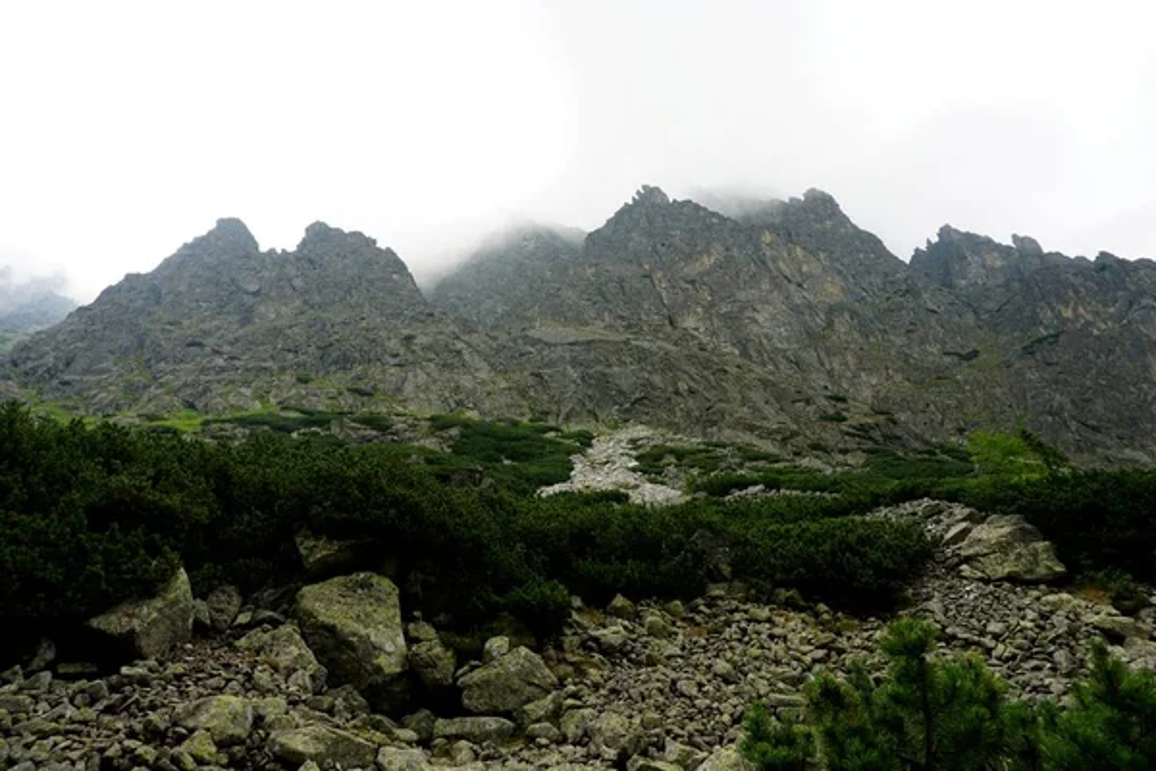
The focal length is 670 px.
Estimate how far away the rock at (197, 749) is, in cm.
563.3
